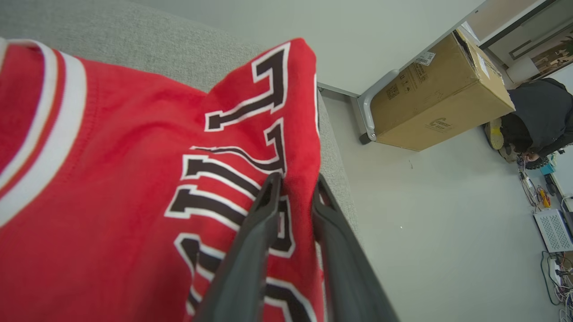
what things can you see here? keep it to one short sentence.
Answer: there's a red jersey with black and white lettering on a grey surface, a cardboard box on the floor, a dark bundle, some cables and the gripper's dark fingers.
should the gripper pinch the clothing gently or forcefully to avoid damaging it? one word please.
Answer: gently
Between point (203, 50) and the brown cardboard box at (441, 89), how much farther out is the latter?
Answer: 50.2cm
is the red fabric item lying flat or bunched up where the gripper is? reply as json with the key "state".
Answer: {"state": "bunched up"}
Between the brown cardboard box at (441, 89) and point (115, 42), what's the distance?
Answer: 83.4cm
